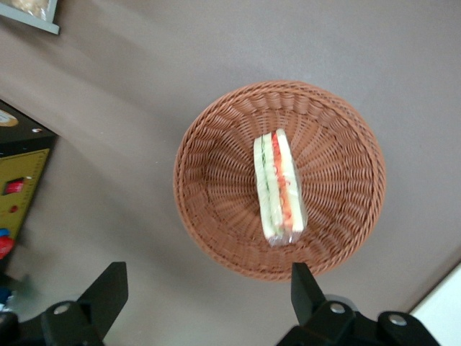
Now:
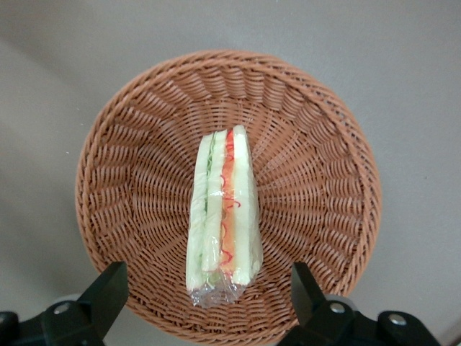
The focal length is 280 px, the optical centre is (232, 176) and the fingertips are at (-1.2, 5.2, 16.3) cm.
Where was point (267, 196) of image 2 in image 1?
[304, 174]
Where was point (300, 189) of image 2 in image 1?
[327, 166]
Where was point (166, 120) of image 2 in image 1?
[225, 131]
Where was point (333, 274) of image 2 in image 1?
[357, 223]
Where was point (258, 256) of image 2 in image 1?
[305, 216]
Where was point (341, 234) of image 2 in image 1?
[360, 195]
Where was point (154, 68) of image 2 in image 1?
[219, 99]
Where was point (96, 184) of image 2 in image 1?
[186, 182]
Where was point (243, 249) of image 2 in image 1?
[296, 210]
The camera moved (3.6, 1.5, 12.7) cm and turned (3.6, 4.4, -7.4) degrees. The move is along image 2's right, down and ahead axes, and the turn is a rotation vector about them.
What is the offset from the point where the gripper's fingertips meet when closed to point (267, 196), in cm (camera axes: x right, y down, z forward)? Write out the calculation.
Match in image 1: (304, 174)
Lens distortion: small
With the camera's turn undone = (304, 174) rotated by (-3.6, -4.4, 7.4) degrees = (280, 199)
Disparity in x = 280 - 267 = 13 px
Pixels from centre = 280 - 232 = 48 px
Depth = (focal length * move right - pixels from centre * move ahead) / disparity = (280 * 3.6 - 48 * 12.7) / 13 = (1008 - 609.6) / 13 = 398.4 / 13 = 30.6 cm
Right of the camera = (x - centre x) * depth / focal length = (267 - 232) * 30.6 / 280 = 3.8 cm
Down from the camera = (y - centre y) * depth / focal length = (196 - 176) * 30.6 / 280 = 2.2 cm
Offset = (right, down, depth) - fingertips = (3.8, 2.2, 30.6) - (-1.2, 5.2, 16.3) = (5.0, -3.0, 14.3) cm
Between the fingers? no
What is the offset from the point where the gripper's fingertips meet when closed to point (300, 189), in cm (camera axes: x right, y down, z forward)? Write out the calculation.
Match in image 1: (327, 166)
Lens distortion: small
With the camera's turn undone = (327, 166) rotated by (-3.6, -4.4, 7.4) degrees = (303, 194)
Disparity in y = 194 - 189 = 5 px, too small to triangulate
Depth ~ 29.6 cm
Right of the camera = (x - centre x) * depth / focal length = (300 - 232) * 29.6 / 280 = 7.2 cm
Down from the camera = (y - centre y) * depth / focal length = (189 - 176) * 29.6 / 280 = 1.4 cm
Offset = (right, down, depth) - fingertips = (7.2, 1.4, 29.6) - (-1.2, 5.2, 16.3) = (8.4, -3.8, 13.3) cm
Between the fingers? no
